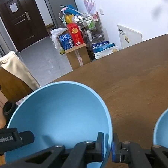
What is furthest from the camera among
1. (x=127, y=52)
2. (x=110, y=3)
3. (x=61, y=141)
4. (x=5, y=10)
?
(x=5, y=10)

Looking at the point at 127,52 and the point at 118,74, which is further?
the point at 127,52

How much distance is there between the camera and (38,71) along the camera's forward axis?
8.758ft

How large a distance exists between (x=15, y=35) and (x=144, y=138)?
194.17 inches

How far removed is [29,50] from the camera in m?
4.108

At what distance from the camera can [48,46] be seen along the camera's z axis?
3.642m

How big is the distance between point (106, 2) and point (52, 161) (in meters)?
1.719

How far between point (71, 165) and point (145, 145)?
0.284m

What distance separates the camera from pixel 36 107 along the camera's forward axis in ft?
0.626

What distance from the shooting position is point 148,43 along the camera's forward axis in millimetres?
632

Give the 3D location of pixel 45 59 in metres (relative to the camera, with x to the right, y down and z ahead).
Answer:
(-0.873, -0.553, 3.017)

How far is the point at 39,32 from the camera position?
4.348m

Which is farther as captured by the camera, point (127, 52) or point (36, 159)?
point (127, 52)

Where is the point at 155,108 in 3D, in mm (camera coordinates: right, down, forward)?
(199, 65, 348)

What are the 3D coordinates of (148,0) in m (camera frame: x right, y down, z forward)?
(0.433, -0.635, 0.812)

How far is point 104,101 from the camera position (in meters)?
0.433

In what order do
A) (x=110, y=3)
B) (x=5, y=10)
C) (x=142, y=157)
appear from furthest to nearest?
(x=5, y=10) > (x=110, y=3) > (x=142, y=157)

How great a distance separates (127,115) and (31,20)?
4.721 meters

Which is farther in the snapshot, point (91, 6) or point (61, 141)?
point (91, 6)

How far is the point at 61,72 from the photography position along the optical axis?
2276mm

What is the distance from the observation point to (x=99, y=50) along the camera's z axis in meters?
1.798

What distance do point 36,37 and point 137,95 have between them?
4.686 meters
